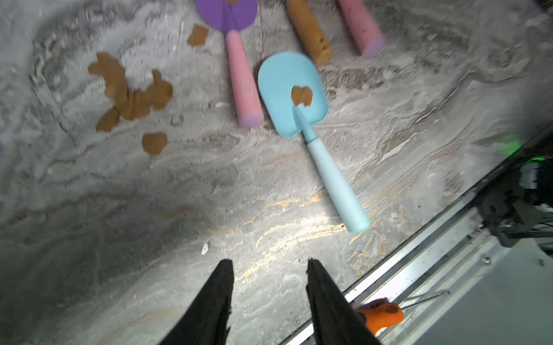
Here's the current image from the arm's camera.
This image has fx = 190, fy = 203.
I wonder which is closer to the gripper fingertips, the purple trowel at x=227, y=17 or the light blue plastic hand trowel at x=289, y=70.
light blue plastic hand trowel
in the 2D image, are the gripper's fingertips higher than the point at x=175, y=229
no
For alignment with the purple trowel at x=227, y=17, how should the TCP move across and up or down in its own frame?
left: 51 mm / up: 128 mm
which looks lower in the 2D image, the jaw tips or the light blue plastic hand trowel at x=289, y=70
the jaw tips
